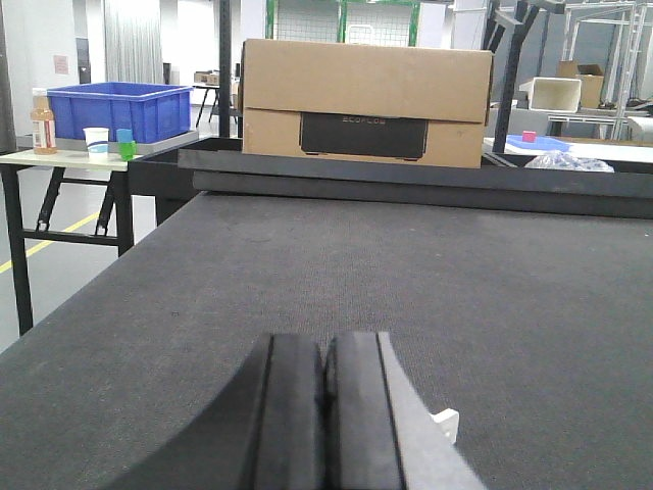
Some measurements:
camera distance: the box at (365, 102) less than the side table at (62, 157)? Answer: Yes
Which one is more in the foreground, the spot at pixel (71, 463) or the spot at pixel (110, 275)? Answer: The spot at pixel (71, 463)
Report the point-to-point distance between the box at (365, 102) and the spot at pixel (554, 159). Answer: 1.061 m
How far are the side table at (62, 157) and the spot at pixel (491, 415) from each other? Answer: 1.420 m
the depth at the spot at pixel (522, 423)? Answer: 0.367 m
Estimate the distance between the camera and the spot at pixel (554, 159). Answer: 1.729 m
